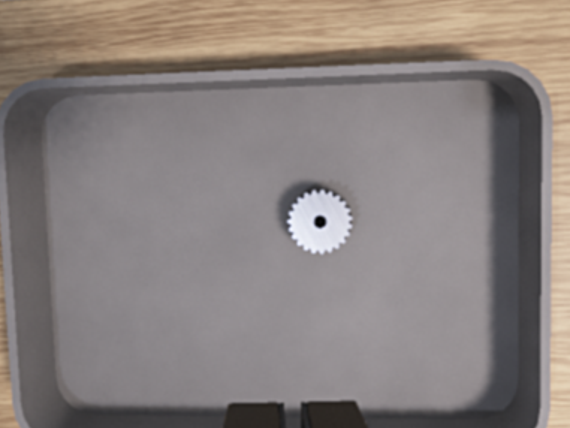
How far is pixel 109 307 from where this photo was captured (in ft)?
1.455

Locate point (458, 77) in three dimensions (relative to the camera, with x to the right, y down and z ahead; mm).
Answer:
(100, -79, 391)

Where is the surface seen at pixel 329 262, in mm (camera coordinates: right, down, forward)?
(28, 31, 427)

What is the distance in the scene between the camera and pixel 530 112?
0.381 meters

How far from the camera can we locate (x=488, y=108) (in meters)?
0.410

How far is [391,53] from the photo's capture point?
1.362ft

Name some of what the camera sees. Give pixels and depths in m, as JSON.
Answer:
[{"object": "bin", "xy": [217, 279], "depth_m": 0.435}, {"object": "gear", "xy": [320, 232], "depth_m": 0.404}]

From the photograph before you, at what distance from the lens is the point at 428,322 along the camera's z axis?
425 mm

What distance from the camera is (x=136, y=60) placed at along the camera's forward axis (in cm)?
43.0

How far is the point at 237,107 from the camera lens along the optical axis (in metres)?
0.424

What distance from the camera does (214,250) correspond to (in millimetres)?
434
